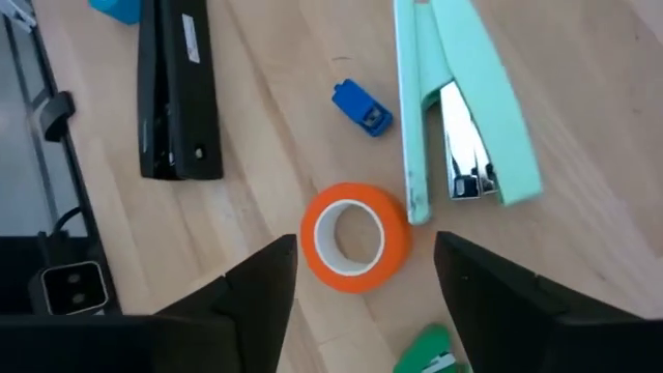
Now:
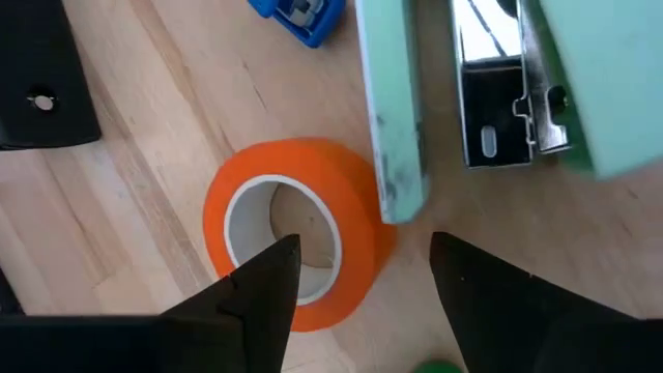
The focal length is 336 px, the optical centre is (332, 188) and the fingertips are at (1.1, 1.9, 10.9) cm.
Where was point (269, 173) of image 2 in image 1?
[348, 198]
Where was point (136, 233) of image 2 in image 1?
[234, 242]
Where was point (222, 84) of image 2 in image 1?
[314, 152]
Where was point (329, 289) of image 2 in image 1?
[373, 266]
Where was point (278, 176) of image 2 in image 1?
[353, 199]
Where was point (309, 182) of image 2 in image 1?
[370, 203]
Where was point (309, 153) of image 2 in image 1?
[371, 189]
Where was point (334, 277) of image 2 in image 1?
[377, 259]
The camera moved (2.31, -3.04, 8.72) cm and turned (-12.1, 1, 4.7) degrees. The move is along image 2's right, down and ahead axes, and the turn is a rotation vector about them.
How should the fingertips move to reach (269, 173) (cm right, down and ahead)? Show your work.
Same point in image 1: (348, 198)
Lens distortion: small
Corrected for the turn = (348, 198) rotated by (12.1, -1, -4.7) degrees = (340, 125)
Shift in x = 340 − 269 = 71 px
Pixels from centre = 340 − 332 = 8 px
Depth = (focal length × move right − pixels from centre × move ahead) / shift = (336 × 2.31 − 8 × 8.72) / 71 = (776.16 − 69.76) / 71 = 706.4 / 71 = 9.9 cm
Right of the camera = (x − centre x) × depth / focal length = (269 − 332) × 9.9 / 336 = -1.9 cm
Down from the camera = (y − centre y) × depth / focal length = (173 − 188) × 9.9 / 336 = -0.4 cm
From the fingertips = (right, down, depth) − fingertips = (-1.9, -0.4, 9.9) − (1.1, 1.9, 10.9) = (-3.0, -2.3, -1.0) cm
Between the fingers? no
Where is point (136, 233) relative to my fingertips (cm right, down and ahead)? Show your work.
Same point in image 1: (234, 242)
Lens distortion: small
Corrected for the turn = (234, 242) rotated by (12.1, -1, -4.7) degrees = (231, 179)
Shift in x = 231 − 136 = 95 px
Pixels from centre = 231 − 332 = -101 px
Depth = (focal length × move right − pixels from centre × move ahead) / shift = (336 × 2.31 − (-101) × 8.72) / 95 = (776.16 − (-880.72)) / 95 = 1656.88 / 95 = 17.4 cm
Right of the camera = (x − centre x) × depth / focal length = (136 − 332) × 17.4 / 336 = -10.1 cm
Down from the camera = (y − centre y) × depth / focal length = (233 − 188) × 17.4 / 336 = 2.3 cm
From the fingertips = (right, down, depth) − fingertips = (-10.1, 2.3, 17.4) − (1.1, 1.9, 10.9) = (-11.2, 0.4, 6.5) cm
Between the fingers? no
